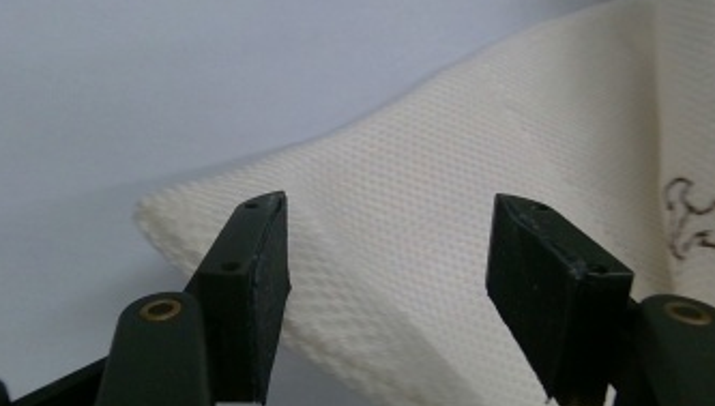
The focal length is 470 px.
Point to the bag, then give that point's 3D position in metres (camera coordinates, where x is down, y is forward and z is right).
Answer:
(404, 168), at (-0.015, 0.206, 0.021)

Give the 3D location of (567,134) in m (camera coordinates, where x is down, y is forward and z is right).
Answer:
(-0.036, 0.249, 0.111)

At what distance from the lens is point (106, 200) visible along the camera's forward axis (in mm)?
165

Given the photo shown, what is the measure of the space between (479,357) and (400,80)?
0.14 metres

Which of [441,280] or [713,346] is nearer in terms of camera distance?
[713,346]

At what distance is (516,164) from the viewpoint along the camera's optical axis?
0.23 meters

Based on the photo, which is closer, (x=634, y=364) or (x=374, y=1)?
(x=634, y=364)

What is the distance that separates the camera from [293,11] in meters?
0.24

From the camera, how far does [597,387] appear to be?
0.08 meters

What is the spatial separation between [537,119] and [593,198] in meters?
0.05

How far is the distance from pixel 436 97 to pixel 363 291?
119mm

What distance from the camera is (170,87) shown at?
196 mm

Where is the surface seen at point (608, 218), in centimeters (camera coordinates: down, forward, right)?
(0.8, 23.2, 12.3)

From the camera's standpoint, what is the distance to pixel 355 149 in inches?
7.97

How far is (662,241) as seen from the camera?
23.2cm

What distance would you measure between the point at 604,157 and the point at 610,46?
3.48 inches

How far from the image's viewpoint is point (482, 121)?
0.23 metres

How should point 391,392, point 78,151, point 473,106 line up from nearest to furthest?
point 391,392
point 78,151
point 473,106
